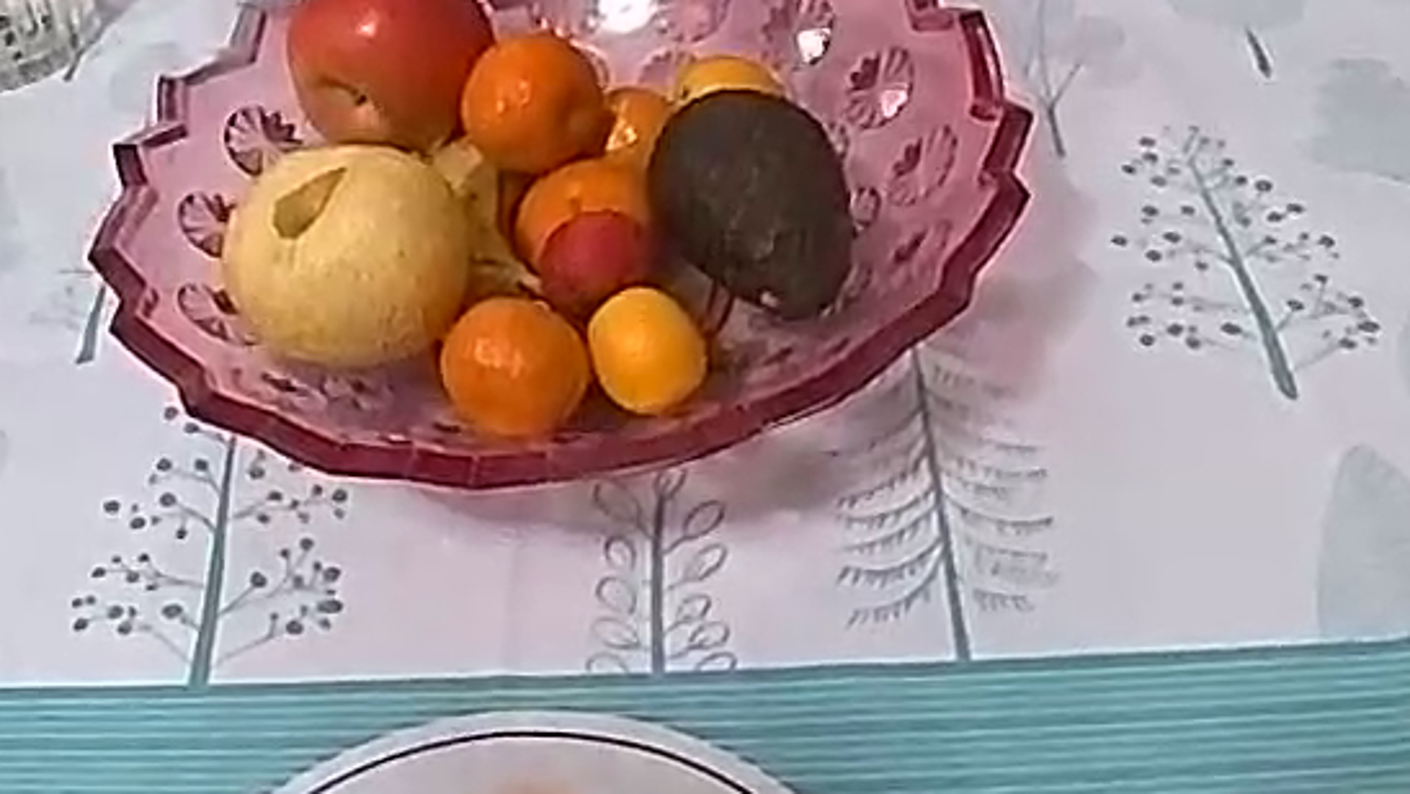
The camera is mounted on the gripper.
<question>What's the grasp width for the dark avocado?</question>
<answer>About 5.7 cm, judging by the image.</answer>
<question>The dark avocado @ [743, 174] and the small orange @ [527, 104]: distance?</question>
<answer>Somewhere around 7.4 cm.</answer>
